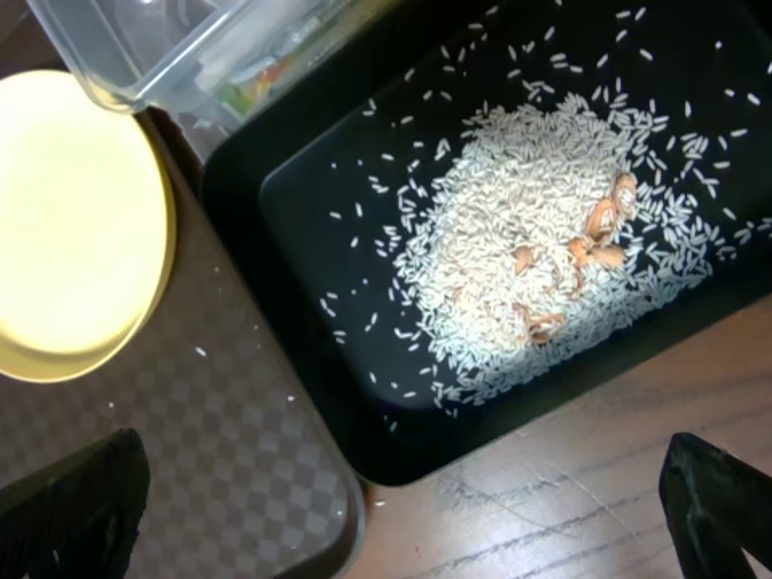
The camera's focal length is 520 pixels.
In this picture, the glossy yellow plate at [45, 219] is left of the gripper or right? left
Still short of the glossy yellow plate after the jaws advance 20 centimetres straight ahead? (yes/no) yes
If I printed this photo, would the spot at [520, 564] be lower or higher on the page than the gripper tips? lower
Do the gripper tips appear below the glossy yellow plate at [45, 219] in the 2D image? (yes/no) yes
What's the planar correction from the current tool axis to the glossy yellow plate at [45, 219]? left 22.4 centimetres; down 2.6 centimetres
